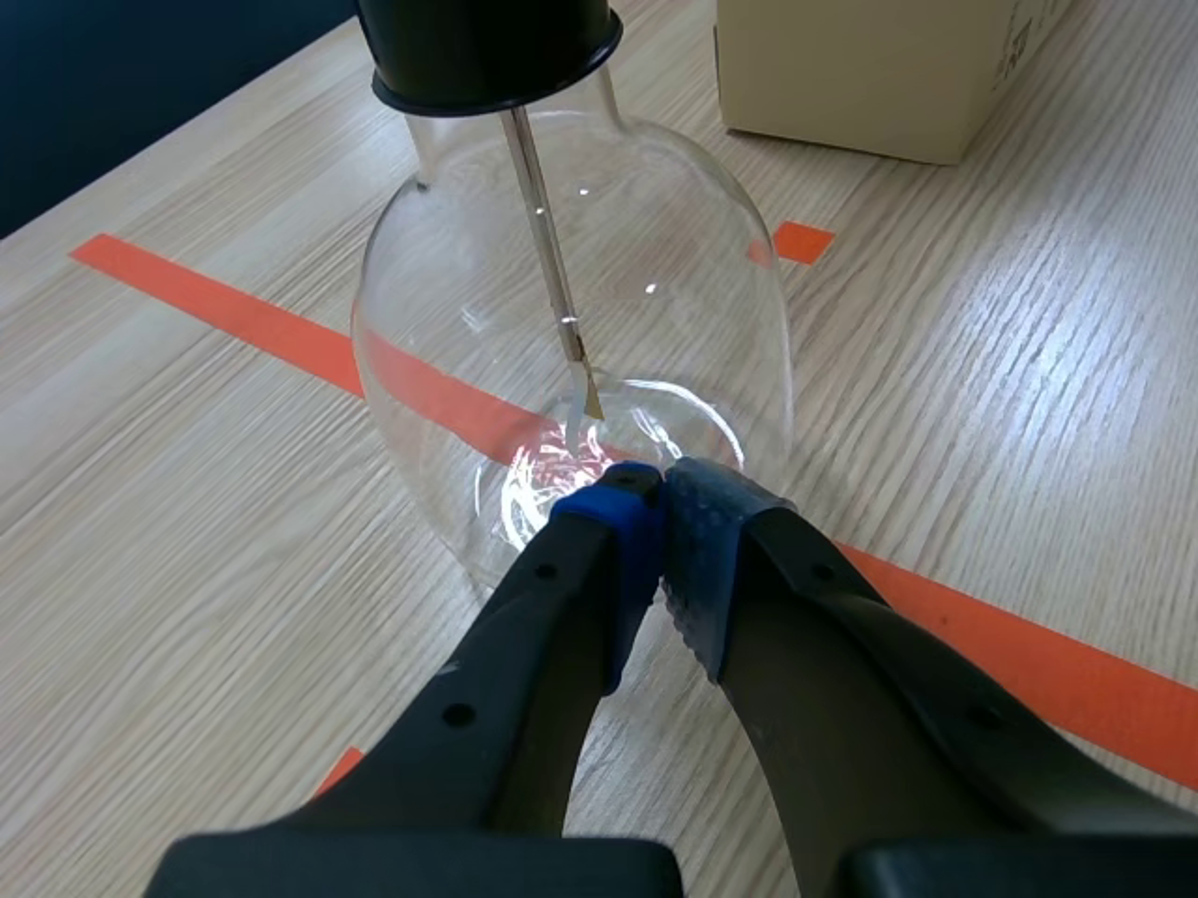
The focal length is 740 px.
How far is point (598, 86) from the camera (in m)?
0.11
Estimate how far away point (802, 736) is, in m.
0.09
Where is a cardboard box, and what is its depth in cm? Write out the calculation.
Position in the image: (901, 79)
Endpoints: (719, 81), (1011, 81)
Size in pixels = 1011 - 719 = 292 px
Real size ~ 10.7 cm
Distance = focal length * real size / size in pixels = 740 * 10.7 / 292 = 27.1 cm
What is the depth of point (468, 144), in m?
0.11
